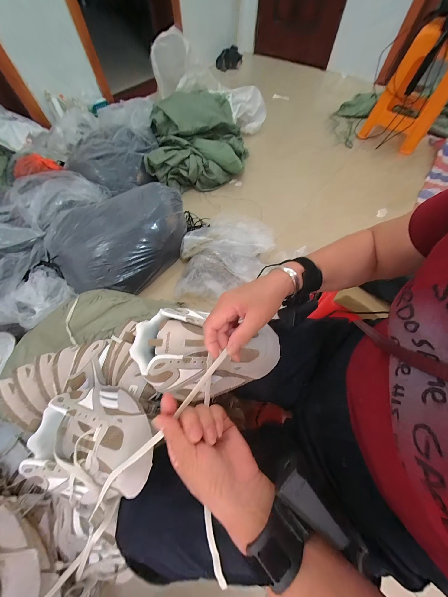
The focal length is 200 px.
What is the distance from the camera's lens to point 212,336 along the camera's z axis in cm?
25.6

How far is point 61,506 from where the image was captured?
329 mm

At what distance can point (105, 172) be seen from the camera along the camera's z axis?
0.951 metres

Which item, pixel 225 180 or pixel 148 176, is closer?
pixel 148 176

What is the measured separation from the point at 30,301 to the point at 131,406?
655 mm

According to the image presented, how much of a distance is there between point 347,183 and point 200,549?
1.743 meters

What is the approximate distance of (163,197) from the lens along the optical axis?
0.839 m

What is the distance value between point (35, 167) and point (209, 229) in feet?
3.017

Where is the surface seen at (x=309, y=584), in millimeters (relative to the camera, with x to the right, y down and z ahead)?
(67, 224, 159)

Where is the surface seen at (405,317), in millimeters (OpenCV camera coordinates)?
(170, 18, 190)

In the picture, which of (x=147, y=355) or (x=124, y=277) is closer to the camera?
(x=147, y=355)

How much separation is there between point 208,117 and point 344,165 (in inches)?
35.03

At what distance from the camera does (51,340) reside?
0.564 m

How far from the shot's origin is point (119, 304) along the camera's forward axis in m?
0.593

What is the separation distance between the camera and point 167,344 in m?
0.327

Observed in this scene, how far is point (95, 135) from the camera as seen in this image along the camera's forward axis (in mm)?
1001

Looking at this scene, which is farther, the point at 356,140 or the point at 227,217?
the point at 356,140

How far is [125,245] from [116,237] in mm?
49

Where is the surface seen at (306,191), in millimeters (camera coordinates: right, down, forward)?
(524, -683, 1298)

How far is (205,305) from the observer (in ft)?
2.764

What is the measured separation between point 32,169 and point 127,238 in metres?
0.716

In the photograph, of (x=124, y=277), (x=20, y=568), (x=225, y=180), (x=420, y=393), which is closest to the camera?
(x=420, y=393)

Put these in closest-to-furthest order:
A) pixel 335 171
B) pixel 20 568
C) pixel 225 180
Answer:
1. pixel 20 568
2. pixel 225 180
3. pixel 335 171
